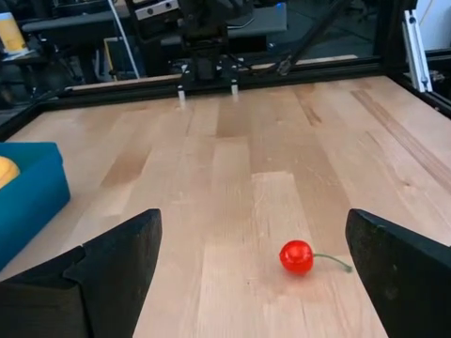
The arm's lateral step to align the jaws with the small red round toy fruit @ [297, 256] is 1.7in to the right.
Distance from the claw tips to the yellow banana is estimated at 12.9in.
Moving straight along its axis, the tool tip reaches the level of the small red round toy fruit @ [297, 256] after 3.7in.
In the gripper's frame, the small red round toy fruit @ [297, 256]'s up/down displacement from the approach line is 3.2in down.
